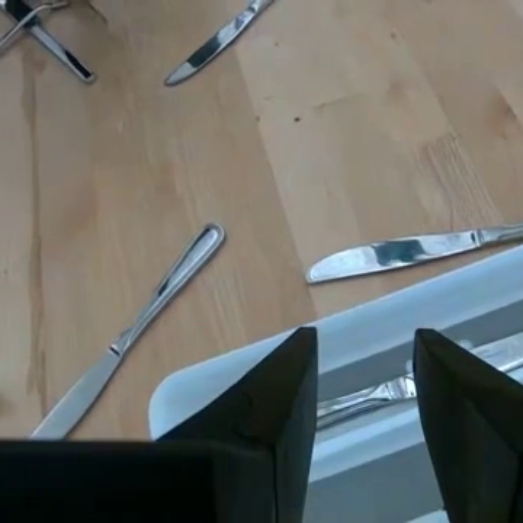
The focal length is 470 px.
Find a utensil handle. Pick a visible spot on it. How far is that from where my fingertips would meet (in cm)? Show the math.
Where the fingertips would meet: at (366, 346), depth: about 10.9 cm
Utensil handle: at (196, 256), depth: about 33.5 cm
Forward = object depth - fingertip depth = 33.5 - 10.9 = 22.6 cm
Right of the fingertips: about -9.9 cm
Down from the fingertips: about -2.6 cm
Straight-line distance = sqrt(forward^2 + right^2 + down^2) = sqrt(22.6^2 + (-9.9)^2 + (-2.6)^2) = 24.8 cm
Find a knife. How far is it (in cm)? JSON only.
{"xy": [390, 254], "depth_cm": 31.5}
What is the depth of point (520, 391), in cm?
7.5
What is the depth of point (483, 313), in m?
0.286
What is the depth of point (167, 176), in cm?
37.1
